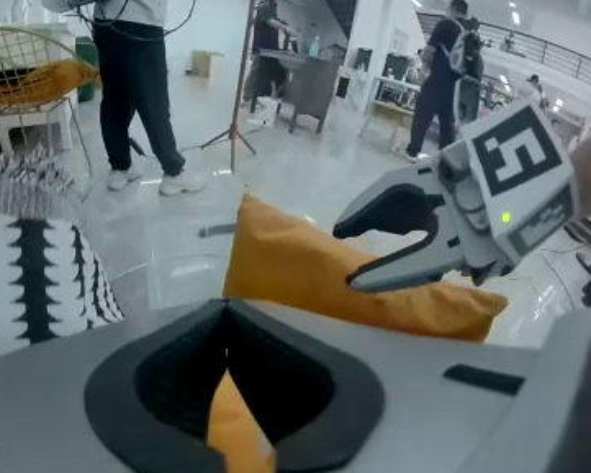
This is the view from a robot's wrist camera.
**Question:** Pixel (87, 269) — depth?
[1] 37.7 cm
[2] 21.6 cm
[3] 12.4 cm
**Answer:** 2

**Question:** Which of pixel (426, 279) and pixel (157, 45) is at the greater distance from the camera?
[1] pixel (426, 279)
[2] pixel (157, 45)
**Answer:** 2

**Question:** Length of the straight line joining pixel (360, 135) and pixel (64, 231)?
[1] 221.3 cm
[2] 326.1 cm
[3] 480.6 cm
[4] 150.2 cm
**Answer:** 2

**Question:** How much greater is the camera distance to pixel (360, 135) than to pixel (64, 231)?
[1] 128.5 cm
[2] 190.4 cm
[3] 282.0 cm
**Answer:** 3

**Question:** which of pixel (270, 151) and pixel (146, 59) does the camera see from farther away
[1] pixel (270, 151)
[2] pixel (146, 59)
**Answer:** 1

